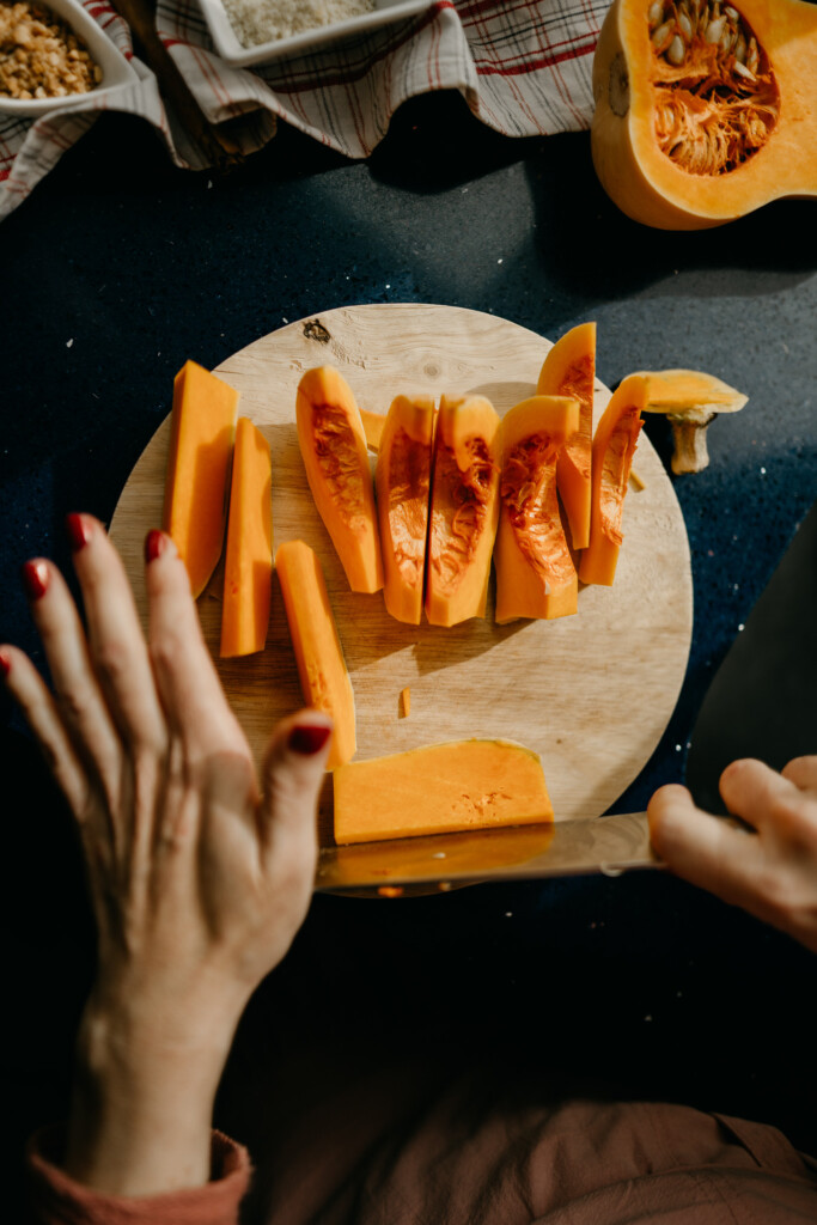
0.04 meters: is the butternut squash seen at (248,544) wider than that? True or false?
false
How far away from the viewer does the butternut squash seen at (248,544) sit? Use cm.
44.9 centimeters
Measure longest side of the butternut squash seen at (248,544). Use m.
0.120 meters
